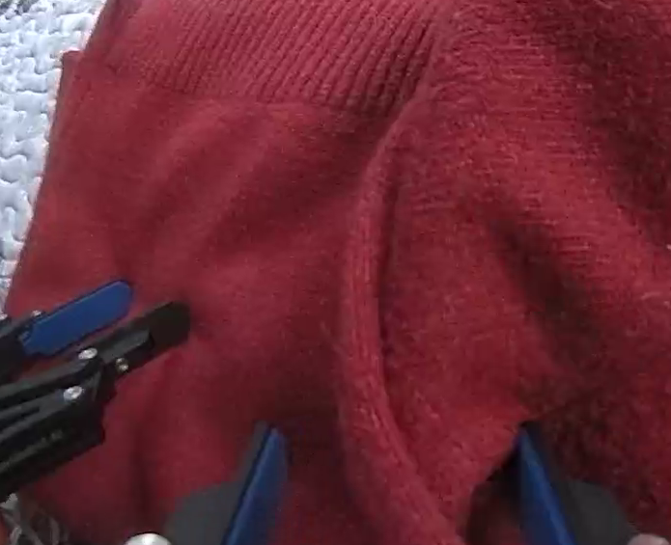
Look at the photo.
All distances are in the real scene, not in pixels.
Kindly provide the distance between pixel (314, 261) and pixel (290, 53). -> Just about 9 cm.
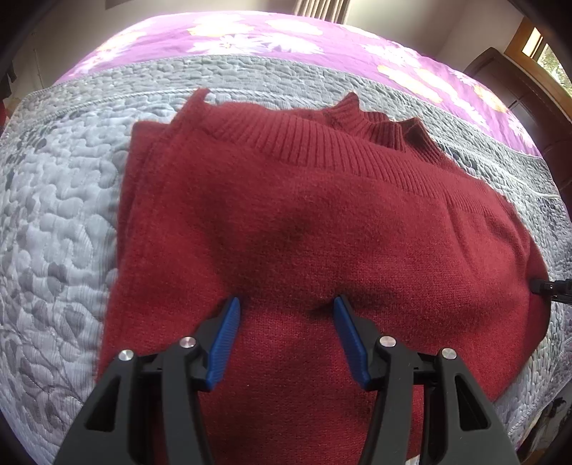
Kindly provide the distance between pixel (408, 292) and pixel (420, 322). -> Just about 2 cm.
